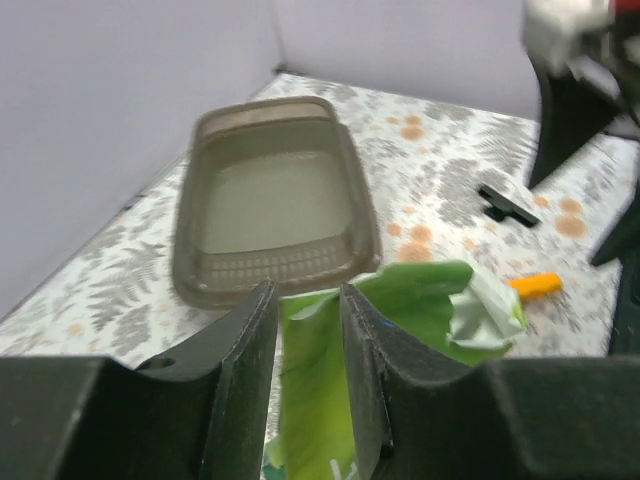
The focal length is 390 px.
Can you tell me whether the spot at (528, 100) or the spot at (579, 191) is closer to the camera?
the spot at (579, 191)
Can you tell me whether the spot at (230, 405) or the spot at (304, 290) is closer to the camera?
the spot at (230, 405)
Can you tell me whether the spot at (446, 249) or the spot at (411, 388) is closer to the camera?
the spot at (411, 388)
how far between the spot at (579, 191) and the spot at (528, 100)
234 millimetres
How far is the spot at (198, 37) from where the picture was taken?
725 millimetres
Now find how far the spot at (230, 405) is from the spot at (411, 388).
36 millimetres
